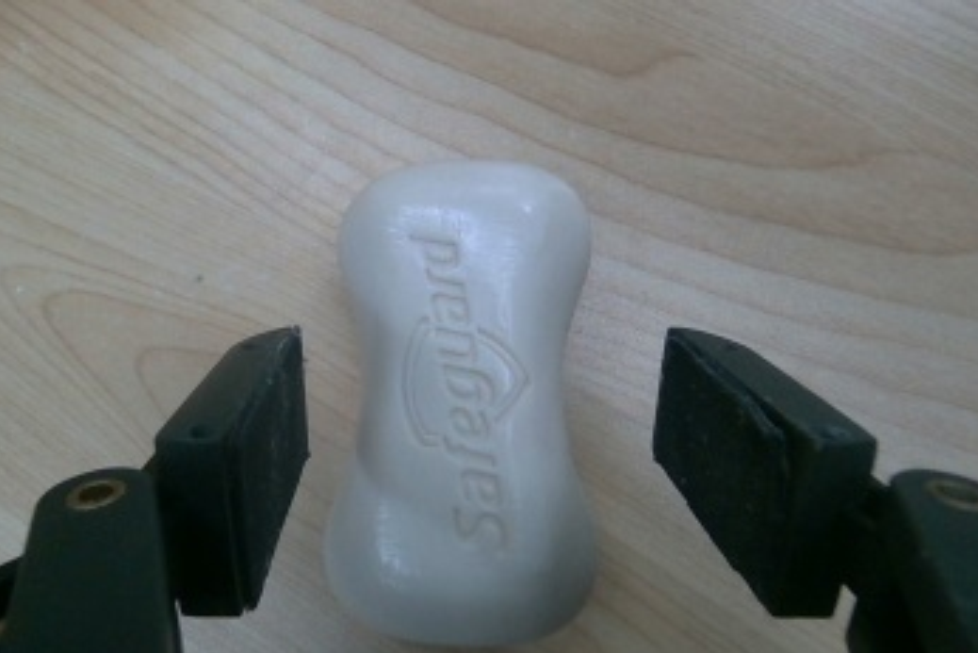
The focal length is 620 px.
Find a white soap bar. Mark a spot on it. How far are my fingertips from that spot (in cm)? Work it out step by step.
Where the fingertips would meet: pixel (482, 374), depth ≈ 11.2 cm
White soap bar: pixel (459, 546), depth ≈ 10.4 cm
Forward = object depth − fingertip depth = 10.4 − 11.2 = -0.8 cm
Right of the fingertips ≈ -0.5 cm
Down from the fingertips ≈ 2.9 cm
Distance = √(forward² + right² + down²) = √((-0.8)² + (-0.5)² + 2.9²) = 3.0 cm
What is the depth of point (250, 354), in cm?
8.9
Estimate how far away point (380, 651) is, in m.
0.132
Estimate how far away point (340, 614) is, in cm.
13.4
